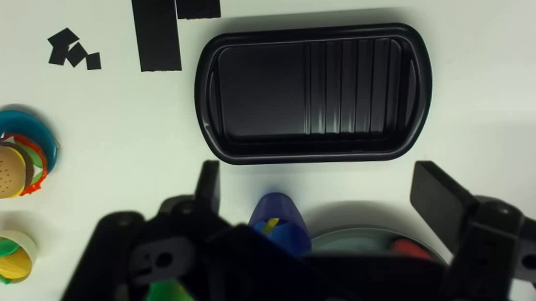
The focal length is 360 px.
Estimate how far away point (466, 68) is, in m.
0.398
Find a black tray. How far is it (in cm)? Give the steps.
Position in the image: (313, 94)
Edges: (195, 103), (431, 89)
Apparent span = sqrt((431 - 195)^2 + (103 - 89)^2) = 236 px
Actual span: about 25.8 cm
Depth = focal length * actual span / apparent span = 360 * 25.8 / 236 = 39.4 cm
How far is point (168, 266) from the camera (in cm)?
10.6
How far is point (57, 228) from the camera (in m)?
0.511
